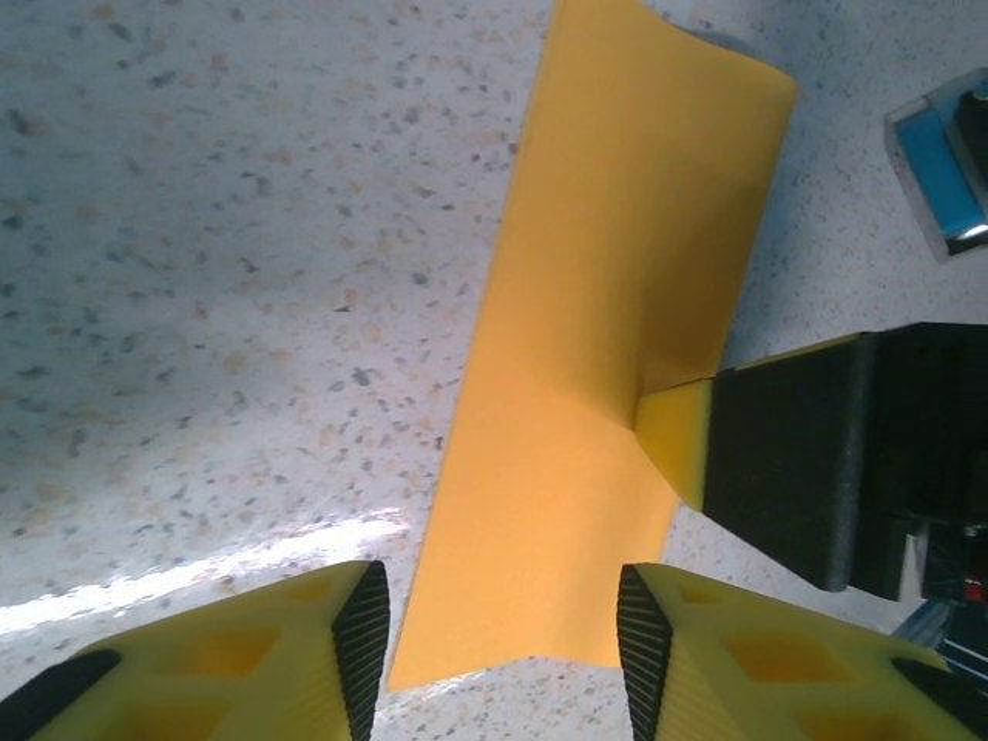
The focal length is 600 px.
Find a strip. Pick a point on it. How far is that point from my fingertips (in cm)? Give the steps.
Where the fingertips would meet: at (502, 590), depth ≈ 9.3 cm
Strip: at (602, 309), depth ≈ 18.2 cm
Ahead = object depth - fingertip depth = 18.2 - 9.3 = 8.9 cm
Right of the fingertips ≈ 3.2 cm
Down from the fingertips ≈ -5.2 cm
Straight-line distance = √(ahead² + right² + down²) = √(8.9² + 3.2² + (-5.2)²) = 10.8 cm
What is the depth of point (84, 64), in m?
0.093
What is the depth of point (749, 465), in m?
0.149
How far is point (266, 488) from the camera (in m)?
0.127
